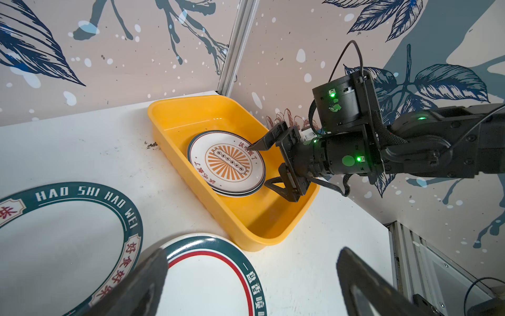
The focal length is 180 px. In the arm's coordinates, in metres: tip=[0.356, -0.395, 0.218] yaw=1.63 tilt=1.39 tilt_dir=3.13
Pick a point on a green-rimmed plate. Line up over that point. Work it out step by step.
Green-rimmed plate: pixel (208, 273)
Spot straight below the gripper: below the picture
Gap right in the picture ≈ 0.011 m
Gap up in the picture ≈ 0.060 m
Picture right, in the arm's axes = (cos(yaw), sin(yaw)) = (cos(1.63), sin(1.63)) = (-0.059, 0.998)
Picture up, in the arm's axes = (-sin(yaw), cos(yaw)) = (-0.998, -0.059)
Move = gap right × picture right + gap up × picture up = 0.011 × (-0.059, 0.998) + 0.060 × (-0.998, -0.059) = (-0.061, 0.007) m
New position = tip + move = (0.356, -0.395) + (-0.061, 0.007) = (0.295, -0.388) m
Length of the move = √((-0.061)² + 0.007²) = 0.061 m
Lined up already (within 0.02 m)? 0.061 ≥ 0.02, so no
